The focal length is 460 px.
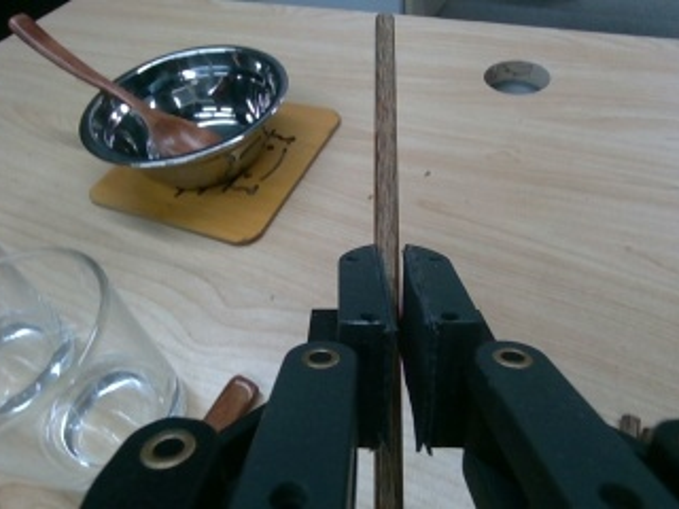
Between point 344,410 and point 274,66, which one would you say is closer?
point 344,410

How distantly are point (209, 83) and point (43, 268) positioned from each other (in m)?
0.208

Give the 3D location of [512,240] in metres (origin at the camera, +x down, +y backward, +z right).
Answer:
(-0.008, -0.255, 0.097)

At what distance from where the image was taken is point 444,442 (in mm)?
81

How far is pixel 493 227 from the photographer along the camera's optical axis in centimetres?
26.2

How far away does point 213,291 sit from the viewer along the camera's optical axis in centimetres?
25.9

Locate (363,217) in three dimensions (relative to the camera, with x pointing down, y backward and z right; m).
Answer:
(-0.023, -0.280, 0.015)

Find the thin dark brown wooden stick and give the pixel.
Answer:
(387, 138)

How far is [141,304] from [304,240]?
9.8cm

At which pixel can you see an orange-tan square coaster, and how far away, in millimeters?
(266, 196), 298 millimeters

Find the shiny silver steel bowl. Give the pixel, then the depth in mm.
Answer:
[211,90], 342 mm

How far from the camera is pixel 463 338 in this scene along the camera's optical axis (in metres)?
0.076

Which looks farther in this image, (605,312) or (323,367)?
(605,312)

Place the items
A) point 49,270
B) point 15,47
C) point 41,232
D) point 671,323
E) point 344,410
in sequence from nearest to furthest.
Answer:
point 344,410 < point 49,270 < point 671,323 < point 41,232 < point 15,47

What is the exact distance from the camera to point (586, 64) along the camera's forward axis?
0.354 meters

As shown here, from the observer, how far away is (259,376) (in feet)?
0.729

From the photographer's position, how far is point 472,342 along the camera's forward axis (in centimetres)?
7.6

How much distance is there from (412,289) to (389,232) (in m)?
0.023

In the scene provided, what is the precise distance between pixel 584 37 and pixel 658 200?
0.197 m

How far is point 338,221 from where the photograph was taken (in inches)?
11.04
